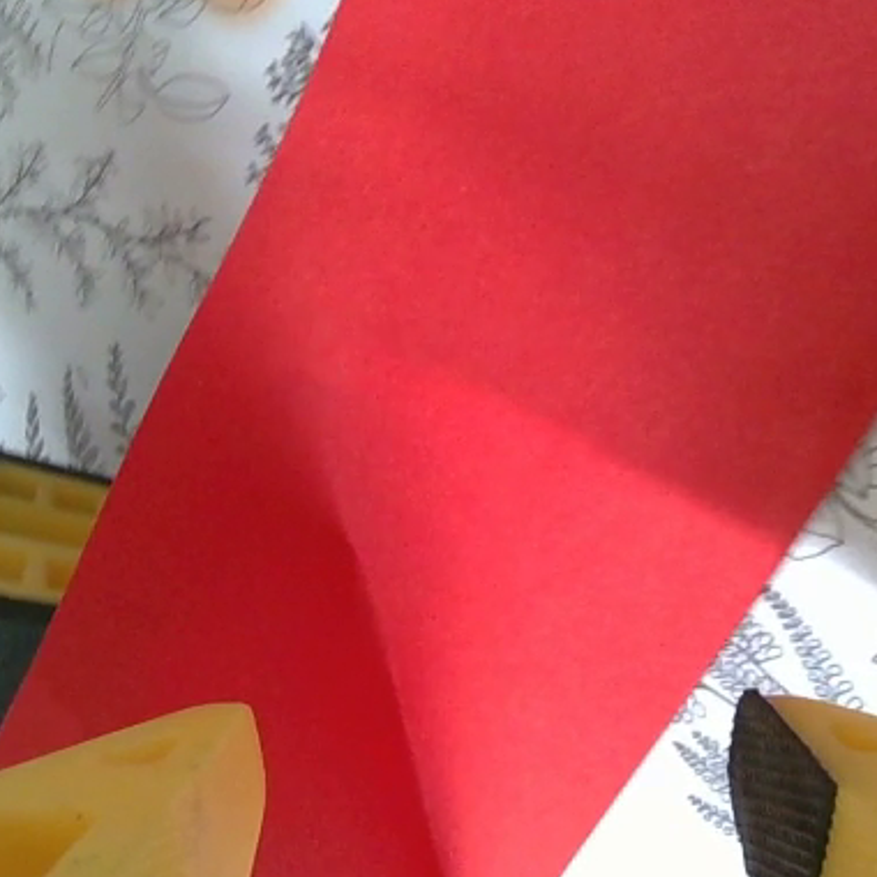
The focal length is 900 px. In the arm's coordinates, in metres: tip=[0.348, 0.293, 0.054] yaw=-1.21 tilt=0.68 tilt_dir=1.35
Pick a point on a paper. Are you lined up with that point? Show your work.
Paper: at (670, 192)
Where the gripper would land if lowered vertically: (660, 628)
Error right in the picture ≈ 0.003 m
Error up in the picture ≈ 0.060 m
Picture right, in the arm's axes = (cos(yaw), sin(yaw)) = (cos(-1.21), sin(-1.21)) = (0.353, -0.936)
Picture up, in the arm's axes = (-sin(yaw), cos(yaw)) = (0.936, 0.353)
Move = error right · picture right + error up · picture up = 0.003 · (0.353, -0.936) + 0.060 · (0.936, 0.353) = (0.057, 0.018) m
Goal = tip + move = (0.348, 0.293) + (0.057, 0.018) = (0.405, 0.311) m
Distance to move = √(0.057² + 0.018²) = 0.060 m
Lined up (within 0.02 m)? 0.060 ≥ 0.02, so no
